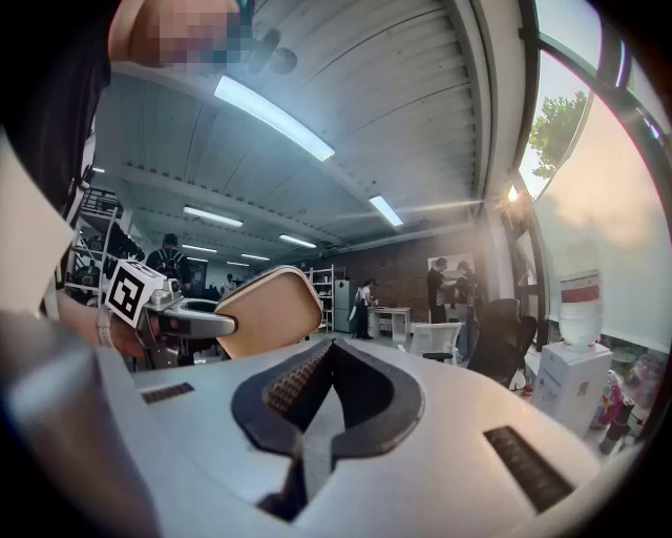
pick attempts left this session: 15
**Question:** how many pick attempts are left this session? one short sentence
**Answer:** There are 15 pick attempts left.

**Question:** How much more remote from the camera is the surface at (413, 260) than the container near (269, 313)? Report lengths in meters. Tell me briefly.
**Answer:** Just about 3.49 meters.

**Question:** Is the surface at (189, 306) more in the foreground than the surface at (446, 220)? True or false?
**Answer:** True

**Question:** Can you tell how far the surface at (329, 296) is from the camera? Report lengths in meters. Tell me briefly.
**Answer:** About 4.52 meters.

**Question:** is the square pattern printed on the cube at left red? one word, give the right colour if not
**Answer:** Black

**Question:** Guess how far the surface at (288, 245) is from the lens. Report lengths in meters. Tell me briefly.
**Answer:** Somewhere near 4.96 meters.

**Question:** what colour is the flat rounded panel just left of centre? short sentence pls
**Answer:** The rounded panel is tan.

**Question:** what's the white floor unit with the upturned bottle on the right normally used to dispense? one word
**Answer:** Water

